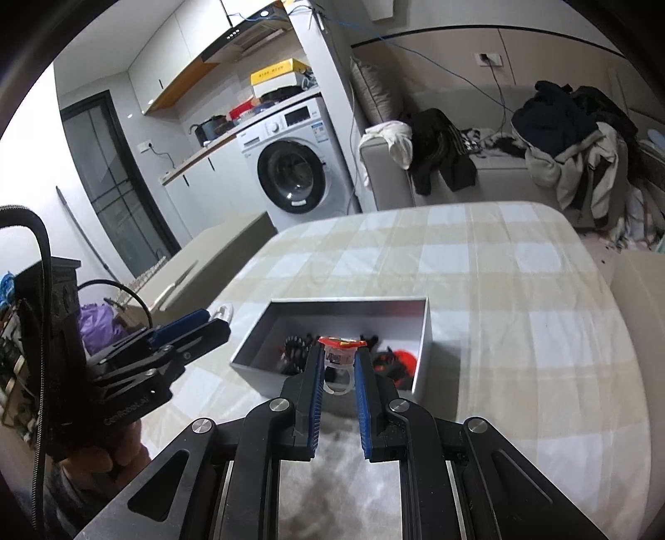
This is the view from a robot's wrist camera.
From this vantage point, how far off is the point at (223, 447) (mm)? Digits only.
59
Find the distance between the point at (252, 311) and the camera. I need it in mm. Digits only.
417
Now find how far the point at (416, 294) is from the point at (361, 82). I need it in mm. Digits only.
1278
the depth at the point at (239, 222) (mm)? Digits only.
748
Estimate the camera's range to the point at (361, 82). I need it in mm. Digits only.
1009
